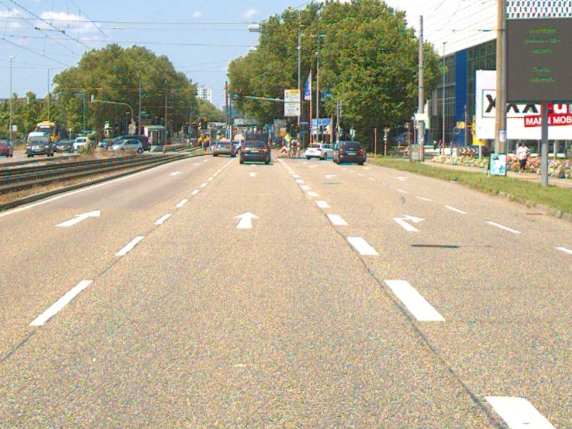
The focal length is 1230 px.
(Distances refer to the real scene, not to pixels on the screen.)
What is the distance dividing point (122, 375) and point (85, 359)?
2.26 feet

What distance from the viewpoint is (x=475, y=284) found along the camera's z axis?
42.6ft

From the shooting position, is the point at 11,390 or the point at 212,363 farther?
the point at 212,363

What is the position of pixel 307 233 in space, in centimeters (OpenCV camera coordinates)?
(35, 29, 1978)

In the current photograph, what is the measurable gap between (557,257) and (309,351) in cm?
851

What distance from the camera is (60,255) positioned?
52.2 ft

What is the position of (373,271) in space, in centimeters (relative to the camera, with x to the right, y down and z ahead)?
(101, 62, 1418)

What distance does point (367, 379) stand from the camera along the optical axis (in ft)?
25.9

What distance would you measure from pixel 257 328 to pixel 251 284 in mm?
3059

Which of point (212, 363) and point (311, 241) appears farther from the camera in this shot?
point (311, 241)

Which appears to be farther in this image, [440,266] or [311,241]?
[311,241]

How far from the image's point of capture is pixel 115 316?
1066 centimetres

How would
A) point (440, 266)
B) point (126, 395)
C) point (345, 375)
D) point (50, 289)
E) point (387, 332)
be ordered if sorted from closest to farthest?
point (126, 395) < point (345, 375) < point (387, 332) < point (50, 289) < point (440, 266)

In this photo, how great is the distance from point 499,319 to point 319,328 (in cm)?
162

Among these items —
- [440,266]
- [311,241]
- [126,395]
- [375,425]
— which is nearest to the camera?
[375,425]

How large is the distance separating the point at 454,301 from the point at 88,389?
5.00m

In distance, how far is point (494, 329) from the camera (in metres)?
9.98

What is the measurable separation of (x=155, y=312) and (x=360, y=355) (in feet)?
8.22

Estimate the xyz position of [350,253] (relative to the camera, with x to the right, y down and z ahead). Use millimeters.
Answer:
(842, 491, 16212)

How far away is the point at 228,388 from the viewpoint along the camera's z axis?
756 centimetres

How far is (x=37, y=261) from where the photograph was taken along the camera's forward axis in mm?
15195

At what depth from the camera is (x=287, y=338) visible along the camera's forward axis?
9.48 meters

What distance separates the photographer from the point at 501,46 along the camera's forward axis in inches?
1988
